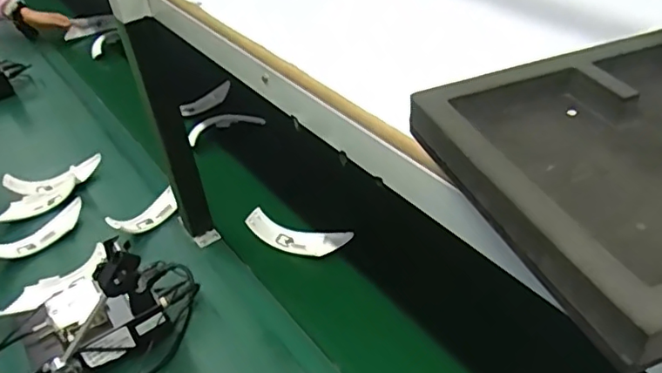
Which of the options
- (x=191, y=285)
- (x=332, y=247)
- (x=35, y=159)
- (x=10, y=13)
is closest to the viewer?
(x=191, y=285)

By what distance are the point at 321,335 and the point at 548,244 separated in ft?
2.25

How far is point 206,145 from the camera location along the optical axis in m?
1.24

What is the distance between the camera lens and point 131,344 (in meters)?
0.81

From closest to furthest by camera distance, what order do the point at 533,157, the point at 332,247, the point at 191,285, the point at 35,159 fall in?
1. the point at 533,157
2. the point at 191,285
3. the point at 332,247
4. the point at 35,159

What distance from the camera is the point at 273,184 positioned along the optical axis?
113.6cm

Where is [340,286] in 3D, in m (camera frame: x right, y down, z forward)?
(0.015, 0.165, 0.941)

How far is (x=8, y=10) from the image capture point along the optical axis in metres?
1.75

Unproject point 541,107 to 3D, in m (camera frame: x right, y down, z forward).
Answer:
(0.150, -0.056, 0.405)

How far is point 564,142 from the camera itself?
0.37m

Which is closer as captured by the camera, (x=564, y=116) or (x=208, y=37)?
(x=564, y=116)

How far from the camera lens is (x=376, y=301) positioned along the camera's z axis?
35.90 inches

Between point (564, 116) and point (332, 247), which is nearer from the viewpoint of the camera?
point (564, 116)

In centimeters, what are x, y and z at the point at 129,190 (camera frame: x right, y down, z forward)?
(-44.1, 0.9, 124.1)

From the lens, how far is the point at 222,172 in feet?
3.76

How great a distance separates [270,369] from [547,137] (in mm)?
557

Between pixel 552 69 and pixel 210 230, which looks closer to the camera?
pixel 552 69

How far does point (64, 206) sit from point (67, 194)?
0.155ft

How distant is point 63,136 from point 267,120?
0.53 metres

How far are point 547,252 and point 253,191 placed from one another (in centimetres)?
87.5

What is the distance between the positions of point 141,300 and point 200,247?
8.54 inches

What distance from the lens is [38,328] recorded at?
0.77 m

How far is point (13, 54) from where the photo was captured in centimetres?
170.3
